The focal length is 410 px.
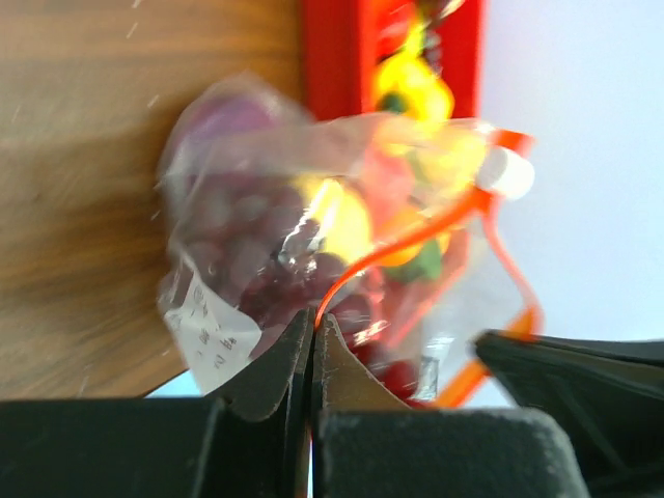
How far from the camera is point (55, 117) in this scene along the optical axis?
20.6cm

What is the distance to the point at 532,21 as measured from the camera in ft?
1.759

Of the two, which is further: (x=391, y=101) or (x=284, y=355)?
(x=391, y=101)

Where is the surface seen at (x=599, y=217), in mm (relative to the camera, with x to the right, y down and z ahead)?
(372, -50, 571)

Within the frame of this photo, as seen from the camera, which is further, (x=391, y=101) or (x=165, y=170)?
(x=391, y=101)

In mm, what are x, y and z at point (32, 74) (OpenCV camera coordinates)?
(-150, -87, 196)

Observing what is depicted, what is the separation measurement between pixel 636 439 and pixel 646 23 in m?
0.520

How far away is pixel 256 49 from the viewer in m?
0.309

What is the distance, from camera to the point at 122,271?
0.817 feet

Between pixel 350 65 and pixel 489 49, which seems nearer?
pixel 350 65

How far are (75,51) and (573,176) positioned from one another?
59.6 cm

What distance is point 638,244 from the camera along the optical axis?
0.556 m

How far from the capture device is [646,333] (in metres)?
0.588

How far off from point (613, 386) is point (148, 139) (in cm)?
28.2

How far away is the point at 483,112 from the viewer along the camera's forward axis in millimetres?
605

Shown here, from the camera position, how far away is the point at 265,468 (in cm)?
5.2

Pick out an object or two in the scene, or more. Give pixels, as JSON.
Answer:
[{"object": "zipper", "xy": [415, 239]}]

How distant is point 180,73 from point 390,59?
15.7cm
